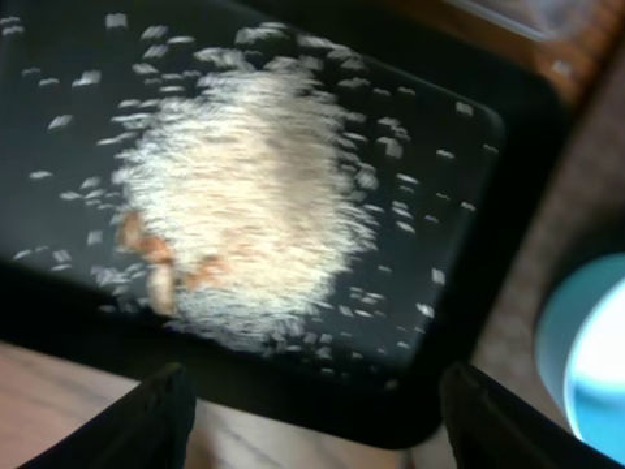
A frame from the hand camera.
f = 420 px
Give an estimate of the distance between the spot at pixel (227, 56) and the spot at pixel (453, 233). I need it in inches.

5.8 in

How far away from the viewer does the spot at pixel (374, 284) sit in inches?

9.0 in

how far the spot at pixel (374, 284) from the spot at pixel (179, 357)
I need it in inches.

4.3 in

